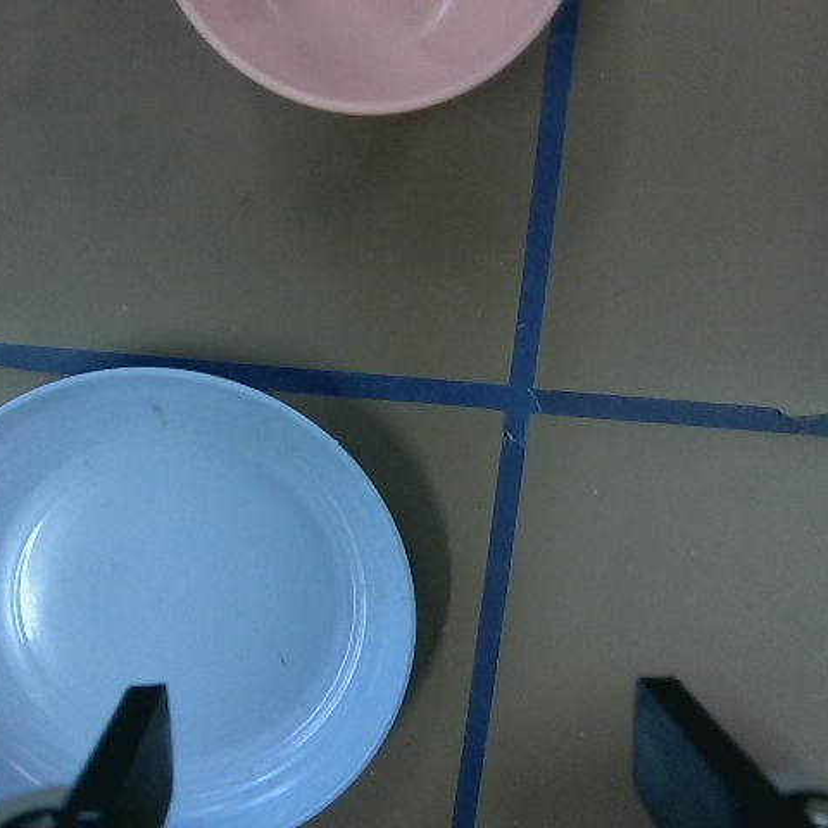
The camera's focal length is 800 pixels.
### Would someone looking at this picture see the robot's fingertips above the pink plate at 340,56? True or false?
false

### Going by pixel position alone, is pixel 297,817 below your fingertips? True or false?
true

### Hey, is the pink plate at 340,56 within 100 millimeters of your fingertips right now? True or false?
false

